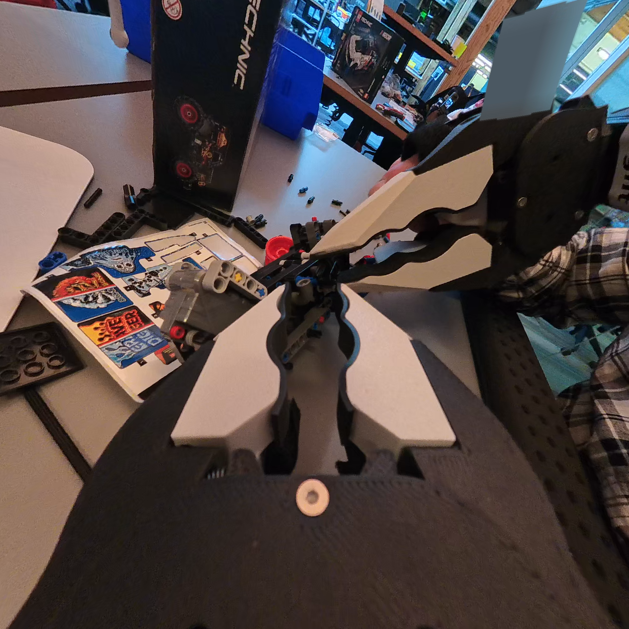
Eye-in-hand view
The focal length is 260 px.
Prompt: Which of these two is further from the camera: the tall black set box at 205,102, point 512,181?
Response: The tall black set box at 205,102 is farther.

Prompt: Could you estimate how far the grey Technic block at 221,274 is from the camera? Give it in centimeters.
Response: 11.8 centimeters or so.

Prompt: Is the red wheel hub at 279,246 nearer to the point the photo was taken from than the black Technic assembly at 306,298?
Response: No.

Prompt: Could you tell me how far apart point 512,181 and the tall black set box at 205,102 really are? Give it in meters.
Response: Around 0.212 meters, point to point.

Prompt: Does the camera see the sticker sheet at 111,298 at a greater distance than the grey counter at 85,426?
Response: Yes.

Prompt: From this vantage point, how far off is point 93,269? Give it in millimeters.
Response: Approximately 162 millimeters.

